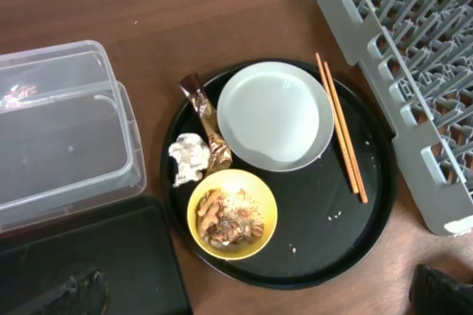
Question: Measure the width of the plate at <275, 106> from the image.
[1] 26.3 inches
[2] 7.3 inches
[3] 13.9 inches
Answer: 2

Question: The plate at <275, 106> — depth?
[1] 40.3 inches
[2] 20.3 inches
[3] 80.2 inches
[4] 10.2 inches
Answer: 2

